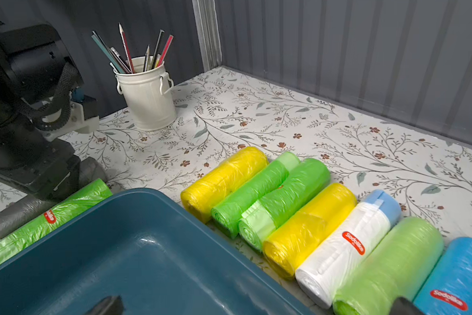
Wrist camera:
Which sideways error, left or right from the camera's view, does the gripper have when the white roll at <323, 272> is the reference? Left
Is the gripper's right side, from the camera's view, the side facing the white roll at <323, 272>? Yes
